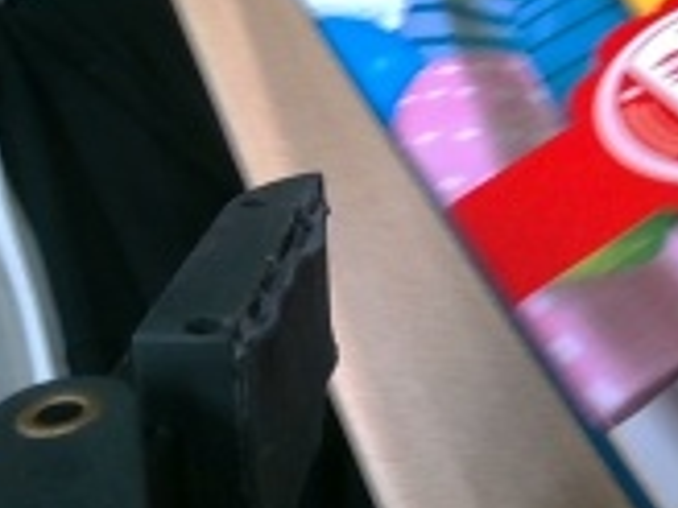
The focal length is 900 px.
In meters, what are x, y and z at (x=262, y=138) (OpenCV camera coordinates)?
(-0.015, -0.024, 0.187)

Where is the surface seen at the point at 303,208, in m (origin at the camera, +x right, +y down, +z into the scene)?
(-0.003, -0.005, 0.096)

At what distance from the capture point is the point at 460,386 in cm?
14.5

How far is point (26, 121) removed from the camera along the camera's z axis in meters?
0.309

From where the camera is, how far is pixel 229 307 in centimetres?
7.7

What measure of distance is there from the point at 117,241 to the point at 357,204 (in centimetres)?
12.7

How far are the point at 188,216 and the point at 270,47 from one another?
0.085 metres

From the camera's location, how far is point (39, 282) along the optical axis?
0.267m

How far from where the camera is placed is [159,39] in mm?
318

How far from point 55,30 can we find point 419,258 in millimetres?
232

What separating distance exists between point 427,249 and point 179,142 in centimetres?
15.0

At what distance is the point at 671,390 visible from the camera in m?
0.131

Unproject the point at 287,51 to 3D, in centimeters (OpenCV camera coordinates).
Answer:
(-1.1, -4.5, 19.7)

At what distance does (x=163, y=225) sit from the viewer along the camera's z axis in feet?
0.900

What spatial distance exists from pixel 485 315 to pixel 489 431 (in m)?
0.019

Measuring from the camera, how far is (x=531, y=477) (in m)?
0.134

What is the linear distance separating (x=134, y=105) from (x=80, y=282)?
0.071 metres

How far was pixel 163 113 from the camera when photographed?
0.299 metres
